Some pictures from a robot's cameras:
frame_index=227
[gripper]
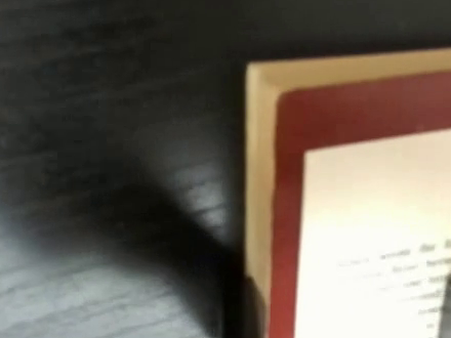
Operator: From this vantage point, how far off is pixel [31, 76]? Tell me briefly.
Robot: Somewhere near 14.0 centimeters.
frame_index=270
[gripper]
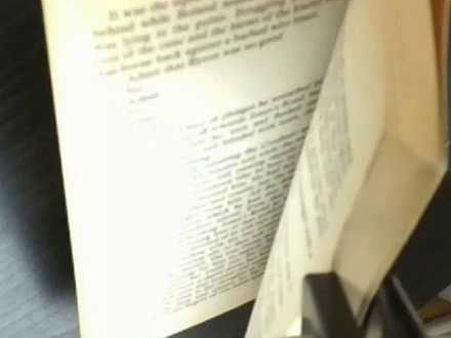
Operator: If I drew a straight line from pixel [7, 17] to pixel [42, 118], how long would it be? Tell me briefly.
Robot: approx 3.9 centimeters
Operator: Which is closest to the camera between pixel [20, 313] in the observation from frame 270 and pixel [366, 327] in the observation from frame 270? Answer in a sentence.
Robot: The closer one is pixel [366, 327] in the observation from frame 270.
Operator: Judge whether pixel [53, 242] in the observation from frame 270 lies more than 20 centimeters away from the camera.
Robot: yes
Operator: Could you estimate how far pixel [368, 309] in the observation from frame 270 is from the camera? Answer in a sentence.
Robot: It's roughly 15.8 centimeters from the lens.
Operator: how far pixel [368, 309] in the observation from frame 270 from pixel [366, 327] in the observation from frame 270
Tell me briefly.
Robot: Around 0.4 centimeters.
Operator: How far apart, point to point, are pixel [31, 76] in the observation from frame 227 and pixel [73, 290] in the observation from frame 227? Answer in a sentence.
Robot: The distance is about 4.7 centimeters.
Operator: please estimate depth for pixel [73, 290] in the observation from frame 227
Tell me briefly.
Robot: Approximately 15.8 centimeters.
